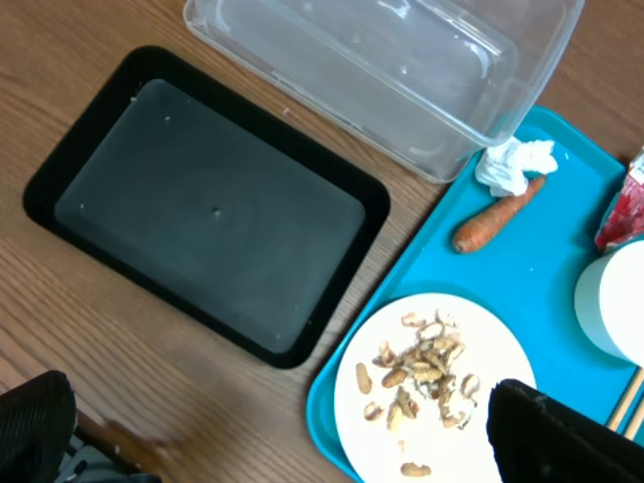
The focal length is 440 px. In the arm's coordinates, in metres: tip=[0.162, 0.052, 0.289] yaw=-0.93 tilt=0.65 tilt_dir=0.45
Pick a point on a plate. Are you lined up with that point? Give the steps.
Plate: at (452, 450)
Going straight down, the gripper lands at: (232, 340)
Error right in the picture ≈ 0.197 m
Error up in the picture ≈ -0.094 m
Picture right, in the arm's axes = (cos(yaw), sin(yaw)) = (cos(-0.93), sin(-0.93)) = (0.598, -0.802)
Picture up, in the arm's axes = (-sin(yaw), cos(yaw)) = (0.802, 0.598)
Move = error right × picture right + error up × picture up = 0.197 × (0.598, -0.802) + (-0.094) × (0.802, 0.598) = (0.042, -0.214) m
Goal = tip + move = (0.162, 0.052) + (0.042, -0.214) = (0.204, -0.162) m
Length of the move = √(0.042² + (-0.214)²) = 0.218 m
Lined up (within 0.02 m)? 0.218 ≥ 0.02, so no
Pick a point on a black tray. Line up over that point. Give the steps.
Black tray: at (181, 185)
Going straight down, the gripper lands at: (232, 340)
Error right in the picture ≈ -0.050 m
Error up in the picture ≈ 0.138 m
Picture right, in the arm's axes = (cos(yaw), sin(yaw)) = (cos(-0.93), sin(-0.93)) = (0.598, -0.802)
Picture up, in the arm's axes = (-sin(yaw), cos(yaw)) = (0.802, 0.598)
Move = error right × picture right + error up × picture up = -0.050 × (0.598, -0.802) + 0.138 × (0.802, 0.598) = (0.081, 0.123) m
Goal = tip + move = (0.162, 0.052) + (0.081, 0.123) = (0.243, 0.175) m
Length of the move = √(0.081² + 0.123²) = 0.147 m
Lined up already (within 0.02 m)? 0.147 ≥ 0.02, so no
